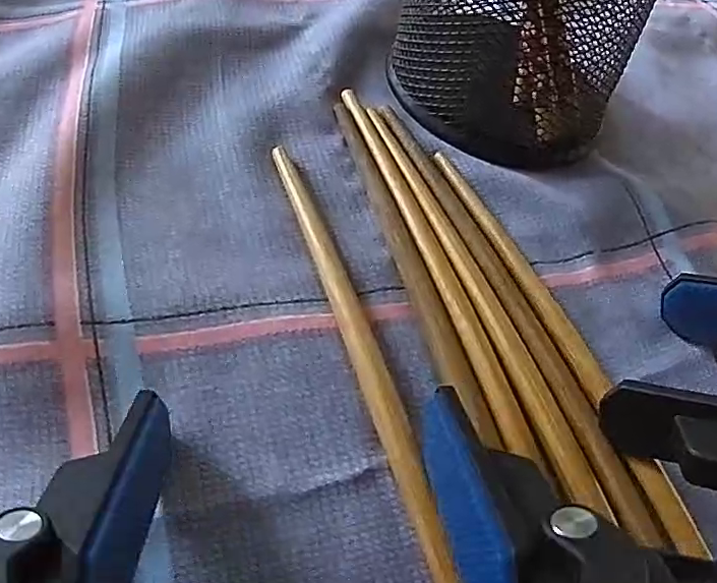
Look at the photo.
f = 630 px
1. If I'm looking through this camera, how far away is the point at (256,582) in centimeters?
11.0 cm
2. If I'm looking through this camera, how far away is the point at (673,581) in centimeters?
7.3 cm
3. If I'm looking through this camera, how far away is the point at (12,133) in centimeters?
15.8 cm
